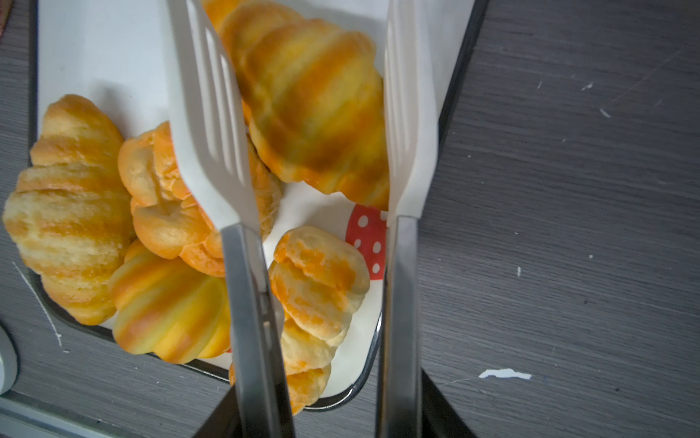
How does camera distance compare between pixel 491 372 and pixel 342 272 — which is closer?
pixel 342 272

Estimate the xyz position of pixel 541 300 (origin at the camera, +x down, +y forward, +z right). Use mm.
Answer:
(50, 163, 139)

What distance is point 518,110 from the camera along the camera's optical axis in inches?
5.77

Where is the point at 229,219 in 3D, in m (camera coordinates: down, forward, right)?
(0.000, 0.071, -0.030)

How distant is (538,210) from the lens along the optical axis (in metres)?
0.154

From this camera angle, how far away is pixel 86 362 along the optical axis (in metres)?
0.219

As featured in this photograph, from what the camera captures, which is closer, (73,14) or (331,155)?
(331,155)

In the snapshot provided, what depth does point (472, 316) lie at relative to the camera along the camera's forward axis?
0.171 m

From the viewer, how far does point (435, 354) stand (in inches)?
7.02

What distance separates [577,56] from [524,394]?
0.206 metres

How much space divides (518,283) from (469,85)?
0.123 meters

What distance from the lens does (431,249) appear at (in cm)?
16.6

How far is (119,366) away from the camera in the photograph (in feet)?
0.706

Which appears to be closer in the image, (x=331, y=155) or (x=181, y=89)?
(x=181, y=89)

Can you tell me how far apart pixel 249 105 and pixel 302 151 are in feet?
0.106

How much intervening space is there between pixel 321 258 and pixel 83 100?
17.4 centimetres

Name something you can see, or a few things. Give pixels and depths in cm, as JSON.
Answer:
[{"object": "round bun", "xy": [170, 197], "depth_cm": 13.5}, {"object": "croissant", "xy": [310, 106], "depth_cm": 11.1}]

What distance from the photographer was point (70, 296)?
159 mm
